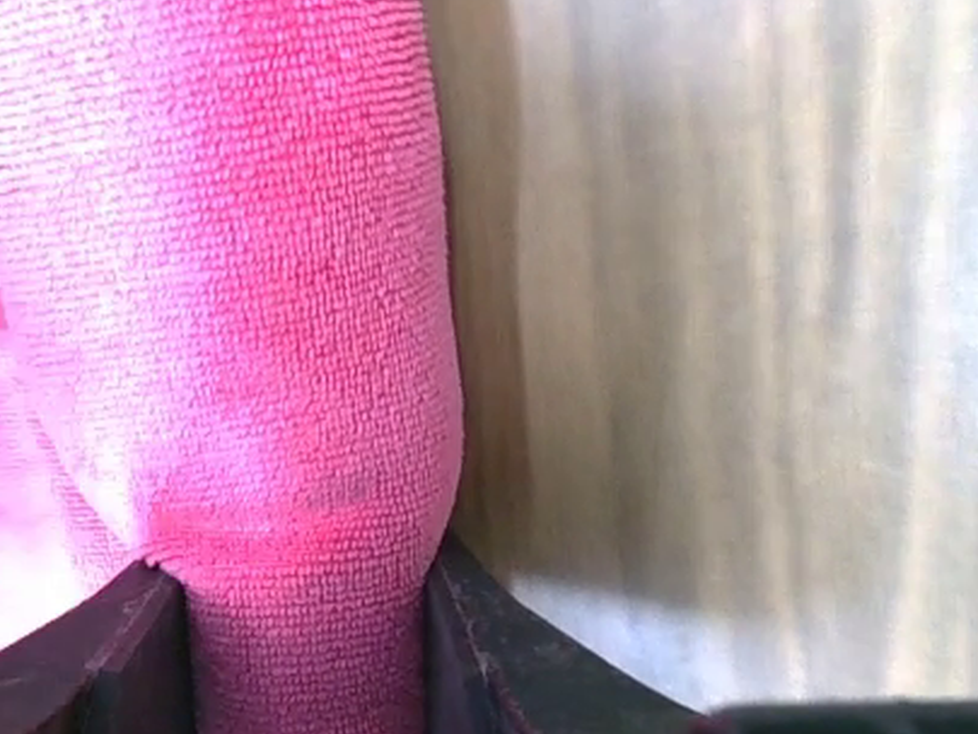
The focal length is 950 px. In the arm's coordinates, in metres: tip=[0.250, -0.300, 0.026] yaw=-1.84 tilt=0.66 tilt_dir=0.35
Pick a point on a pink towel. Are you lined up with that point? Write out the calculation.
Pink towel: at (213, 394)
Where the gripper would land if lowered vertically: (346, 511)
Gap right in the image ≈ 0.002 m
Gap up in the image ≈ 0.034 m
Image right, in the arm's axes = (cos(yaw), sin(yaw)) = (cos(-1.84), sin(-1.84)) = (-0.266, -0.964)
Image up, in the arm's axes = (-sin(yaw), cos(yaw)) = (0.964, -0.266)
Move = gap right × image right + gap up × image up = 0.002 × (-0.266, -0.964) + 0.034 × (0.964, -0.266) = (0.032, -0.011) m
Goal = tip + move = (0.250, -0.300) + (0.032, -0.011) = (0.282, -0.311) m
Distance to move = √(0.032² + (-0.011)²) = 0.034 m
Lined up (within 0.02 m)? 0.034 ≥ 0.02, so no
